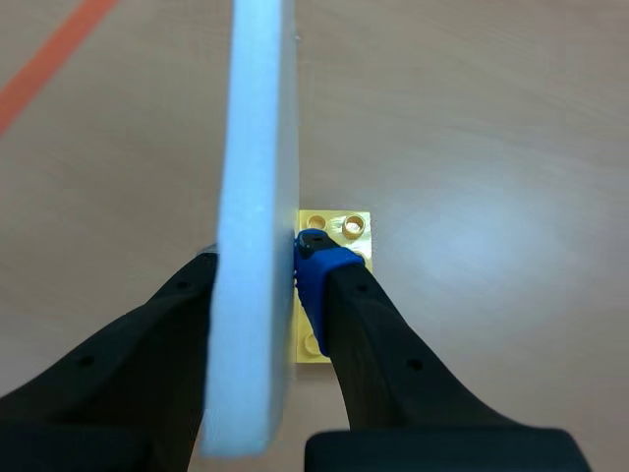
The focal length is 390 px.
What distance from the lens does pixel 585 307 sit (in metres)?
0.179

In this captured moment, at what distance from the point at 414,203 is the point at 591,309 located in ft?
0.316

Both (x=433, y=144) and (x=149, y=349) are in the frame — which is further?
(x=433, y=144)

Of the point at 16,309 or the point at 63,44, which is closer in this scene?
the point at 16,309

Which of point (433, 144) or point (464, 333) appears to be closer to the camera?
point (464, 333)

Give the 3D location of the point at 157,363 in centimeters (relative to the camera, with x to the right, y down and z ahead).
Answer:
(-3.2, 2.6, 7.6)

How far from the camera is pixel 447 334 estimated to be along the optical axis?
0.577 feet

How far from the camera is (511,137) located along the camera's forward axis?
0.209m

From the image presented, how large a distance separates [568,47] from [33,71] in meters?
0.321

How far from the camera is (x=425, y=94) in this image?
21.9 centimetres

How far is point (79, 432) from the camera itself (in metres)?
0.047

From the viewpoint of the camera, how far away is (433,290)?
183mm

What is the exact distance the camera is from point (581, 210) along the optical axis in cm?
19.5

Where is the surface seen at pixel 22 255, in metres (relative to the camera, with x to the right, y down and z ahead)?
(-0.149, 0.011, 0.190)

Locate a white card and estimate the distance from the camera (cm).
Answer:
(259, 118), 9.3 cm

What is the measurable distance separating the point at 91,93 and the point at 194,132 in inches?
2.70

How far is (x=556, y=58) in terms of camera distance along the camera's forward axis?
0.227 metres

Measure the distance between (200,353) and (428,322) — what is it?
0.382ft
